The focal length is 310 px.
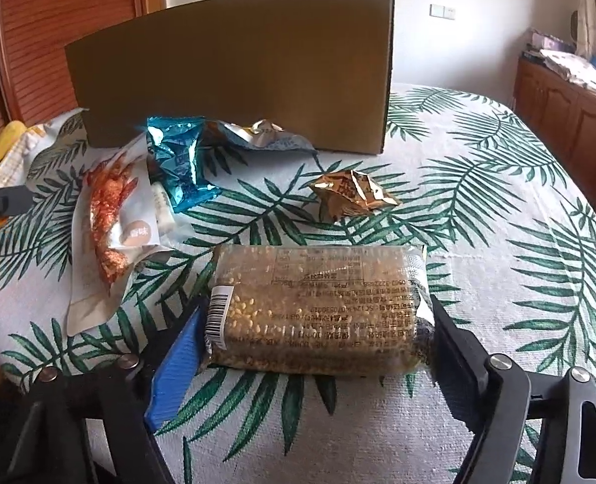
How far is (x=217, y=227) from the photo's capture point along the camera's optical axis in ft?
0.544

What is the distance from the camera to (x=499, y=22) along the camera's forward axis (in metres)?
1.250

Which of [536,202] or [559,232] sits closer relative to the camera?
[559,232]

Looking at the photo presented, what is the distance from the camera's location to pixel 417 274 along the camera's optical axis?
10.3 centimetres

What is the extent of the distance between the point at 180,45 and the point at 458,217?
22.4 centimetres

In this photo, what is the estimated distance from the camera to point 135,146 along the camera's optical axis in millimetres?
193

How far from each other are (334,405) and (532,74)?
2.094m

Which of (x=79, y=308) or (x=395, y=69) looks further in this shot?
(x=395, y=69)

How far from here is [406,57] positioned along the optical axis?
5.340 feet

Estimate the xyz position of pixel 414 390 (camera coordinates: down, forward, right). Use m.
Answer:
(0.054, 0.095, 0.041)

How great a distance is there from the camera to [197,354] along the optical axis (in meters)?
0.094

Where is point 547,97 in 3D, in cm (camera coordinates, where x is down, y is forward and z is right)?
(-77.4, 112.5, 137.7)

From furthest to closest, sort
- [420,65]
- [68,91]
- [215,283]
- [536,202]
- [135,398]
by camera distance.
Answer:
[420,65] → [68,91] → [536,202] → [215,283] → [135,398]

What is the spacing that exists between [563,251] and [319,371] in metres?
0.159

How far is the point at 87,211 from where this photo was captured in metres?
0.174

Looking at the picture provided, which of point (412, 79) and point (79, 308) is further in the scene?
point (412, 79)

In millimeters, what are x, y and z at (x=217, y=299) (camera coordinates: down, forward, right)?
(21, 105, -29)

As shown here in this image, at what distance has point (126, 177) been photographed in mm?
172

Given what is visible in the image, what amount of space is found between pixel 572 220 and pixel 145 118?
13.83 inches

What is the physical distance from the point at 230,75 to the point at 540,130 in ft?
6.080

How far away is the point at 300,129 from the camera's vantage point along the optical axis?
0.214m

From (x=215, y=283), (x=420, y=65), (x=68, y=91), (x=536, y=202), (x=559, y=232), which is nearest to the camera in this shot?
(x=215, y=283)

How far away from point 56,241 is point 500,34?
7.485ft
